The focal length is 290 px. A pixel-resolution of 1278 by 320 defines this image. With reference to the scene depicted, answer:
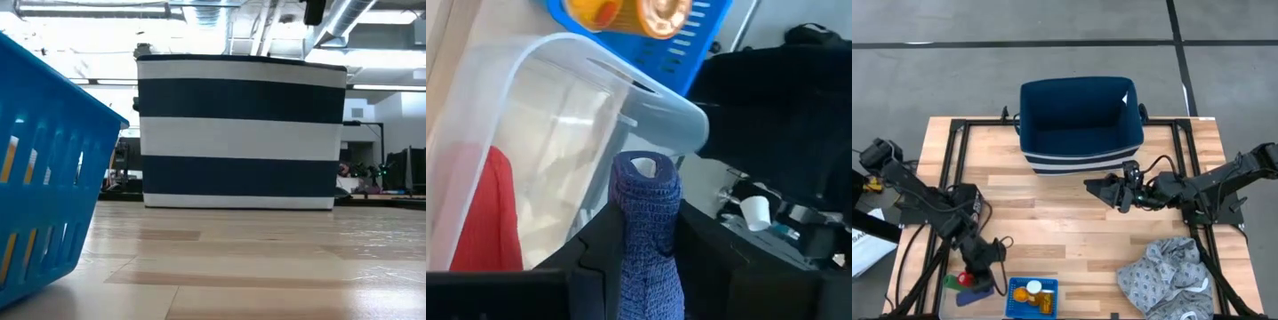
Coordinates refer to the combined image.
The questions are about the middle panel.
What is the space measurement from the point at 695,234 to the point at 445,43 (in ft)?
0.55

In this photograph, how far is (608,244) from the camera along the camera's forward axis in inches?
2.77

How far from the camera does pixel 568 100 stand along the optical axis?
0.22 m

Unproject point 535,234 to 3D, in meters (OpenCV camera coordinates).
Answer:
(-0.093, 0.067, 0.253)

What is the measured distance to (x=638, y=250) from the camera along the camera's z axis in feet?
0.31

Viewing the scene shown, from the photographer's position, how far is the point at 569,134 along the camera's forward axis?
9.27 inches

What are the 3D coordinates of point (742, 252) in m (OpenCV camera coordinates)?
(0.024, 0.021, 0.067)

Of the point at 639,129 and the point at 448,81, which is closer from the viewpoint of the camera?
the point at 448,81

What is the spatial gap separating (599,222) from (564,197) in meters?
0.19

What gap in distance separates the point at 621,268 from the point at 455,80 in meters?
0.15

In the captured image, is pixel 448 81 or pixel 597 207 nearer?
pixel 448 81

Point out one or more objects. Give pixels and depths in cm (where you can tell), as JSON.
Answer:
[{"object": "clear plastic container", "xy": [560, 115]}, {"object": "blue-purple bandage roll", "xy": [643, 213], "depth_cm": 9.3}]

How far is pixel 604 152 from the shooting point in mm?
267

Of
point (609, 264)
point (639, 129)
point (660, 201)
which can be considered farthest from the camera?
point (639, 129)

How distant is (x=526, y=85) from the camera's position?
19.3 cm

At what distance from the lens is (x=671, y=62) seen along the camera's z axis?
8.24 inches

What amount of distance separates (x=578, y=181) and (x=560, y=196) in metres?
0.02

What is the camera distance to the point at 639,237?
9.4 cm
